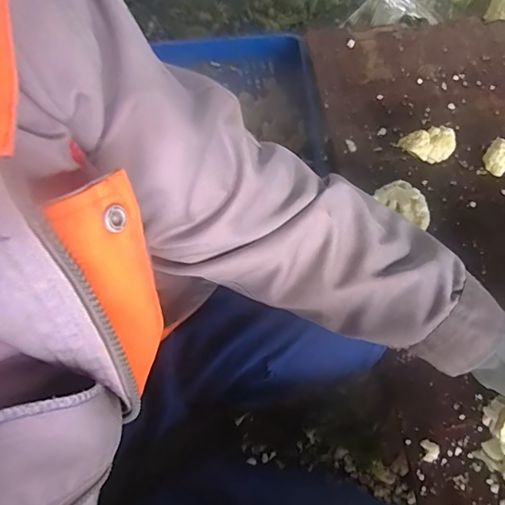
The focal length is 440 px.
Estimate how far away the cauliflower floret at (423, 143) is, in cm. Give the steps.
Edges: (397, 146), (455, 133)
Real span ≈ 8.4 cm
Apparent span = √((455 − 397)² + (146 − 133)²) = 59 px
Distance = focal length × real span / apparent span = 440 × 8.4 / 59 = 62.6 cm
